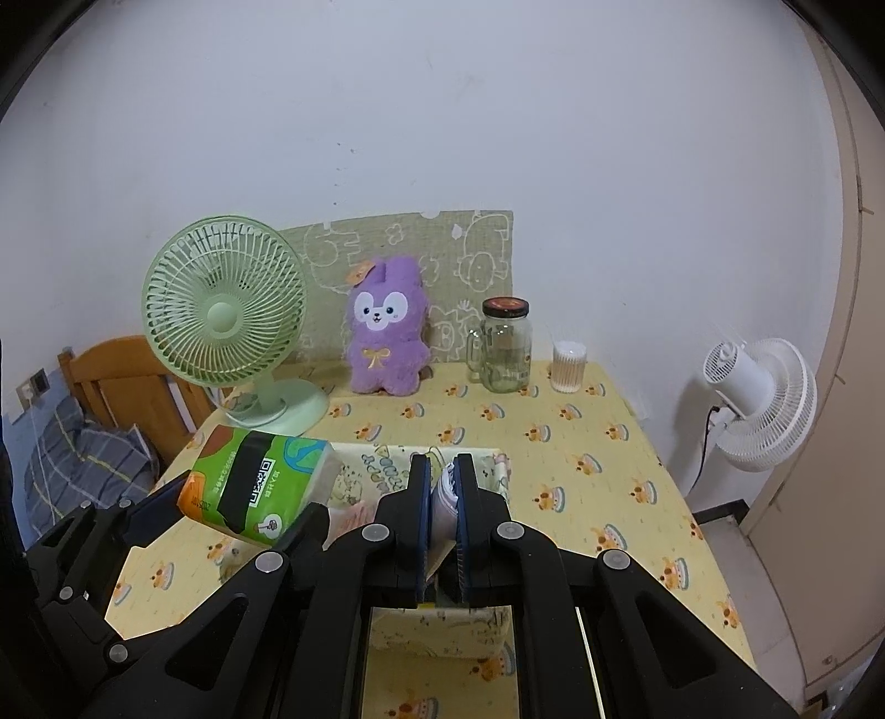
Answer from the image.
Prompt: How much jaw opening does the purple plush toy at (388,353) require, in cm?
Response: 11.8 centimeters

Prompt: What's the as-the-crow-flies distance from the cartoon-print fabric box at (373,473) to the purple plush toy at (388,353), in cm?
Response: 25.8 centimeters or so.

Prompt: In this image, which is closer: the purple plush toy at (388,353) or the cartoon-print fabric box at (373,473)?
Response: The cartoon-print fabric box is closer.

